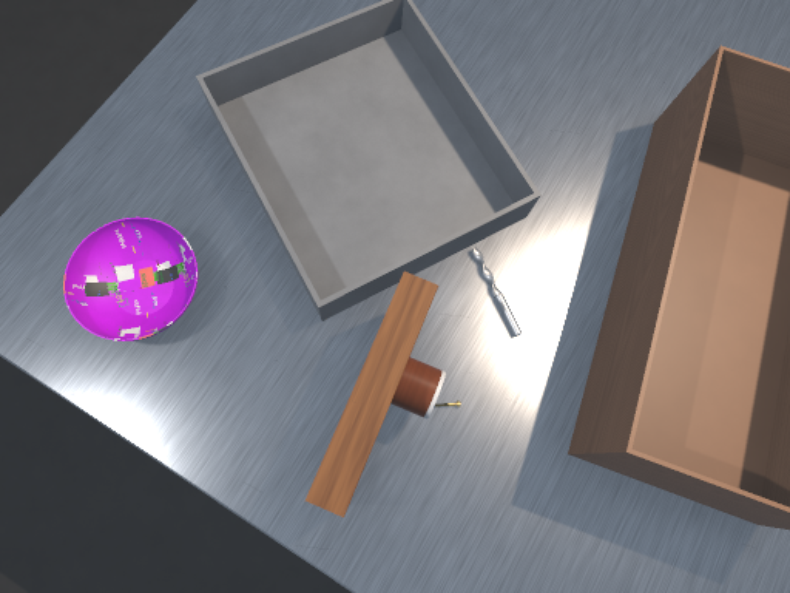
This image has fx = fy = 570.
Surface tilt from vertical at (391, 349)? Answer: 90°
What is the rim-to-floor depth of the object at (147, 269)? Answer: 0.03 m
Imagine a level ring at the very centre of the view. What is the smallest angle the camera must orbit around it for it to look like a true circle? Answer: 16°
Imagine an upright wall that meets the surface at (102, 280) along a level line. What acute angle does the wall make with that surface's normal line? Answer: 32°
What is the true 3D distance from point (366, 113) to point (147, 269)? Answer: 0.28 m
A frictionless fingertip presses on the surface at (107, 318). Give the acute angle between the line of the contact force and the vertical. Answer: 37°
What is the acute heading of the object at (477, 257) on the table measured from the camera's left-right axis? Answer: 66°
